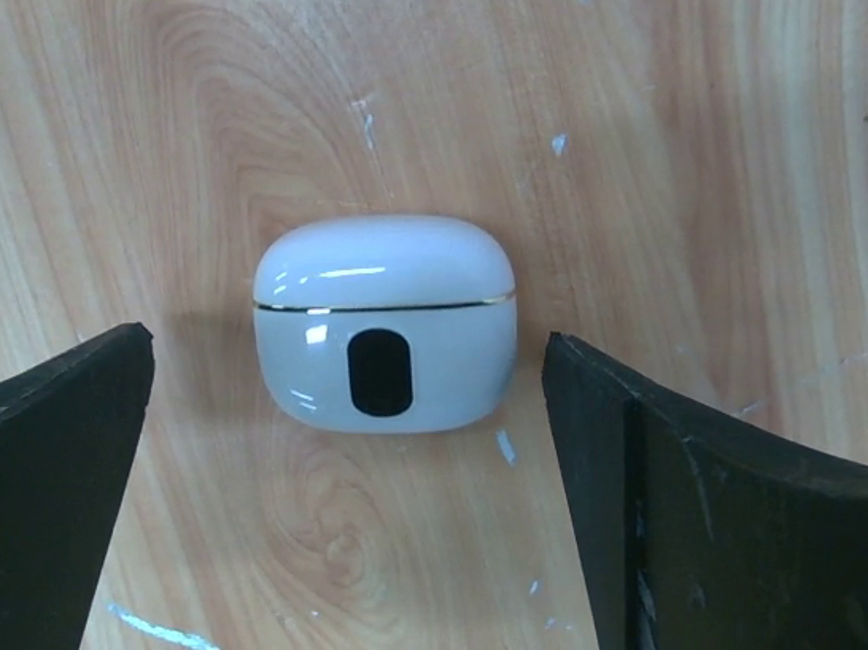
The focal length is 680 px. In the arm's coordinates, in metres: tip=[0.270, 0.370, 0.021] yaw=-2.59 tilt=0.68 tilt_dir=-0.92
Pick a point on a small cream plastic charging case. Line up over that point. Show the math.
Small cream plastic charging case: at (385, 320)
Spot straight below the gripper: (344, 347)
Gap right in the picture: about 0.010 m
Gap up in the picture: about 0.011 m
Picture right, in the arm's axes = (cos(yaw), sin(yaw)) = (cos(-2.59), sin(-2.59)) = (-0.852, -0.524)
Picture up, in the arm's axes = (-sin(yaw), cos(yaw)) = (0.524, -0.852)
Move = gap right * picture right + gap up * picture up = 0.010 * (-0.852, -0.524) + 0.011 * (0.524, -0.852) = (-0.003, -0.015) m
Goal = tip + move = (0.270, 0.370) + (-0.003, -0.015) = (0.267, 0.355) m
Distance to move = sqrt((-0.003)^2 + (-0.015)^2) = 0.015 m
Lined up before the move (within 0.02 m)? 0.015 < 0.02, so yes
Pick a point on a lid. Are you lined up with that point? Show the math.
Lid: at (366, 261)
Spot straight below the gripper: (344, 347)
Gap right in the picture: about 0.007 m
Gap up in the picture: about 0.021 m
Picture right, in the arm's axes = (cos(yaw), sin(yaw)) = (cos(-2.59), sin(-2.59)) = (-0.852, -0.524)
Picture up, in the arm's axes = (-sin(yaw), cos(yaw)) = (0.524, -0.852)
Move = gap right * picture right + gap up * picture up = 0.007 * (-0.852, -0.524) + 0.021 * (0.524, -0.852) = (0.005, -0.022) m
Goal = tip + move = (0.270, 0.370) + (0.005, -0.022) = (0.275, 0.348) m
Distance to move = sqrt(0.005^2 + (-0.022)^2) = 0.023 m
Lined up (within 0.02 m)? 0.023 >= 0.02, so no
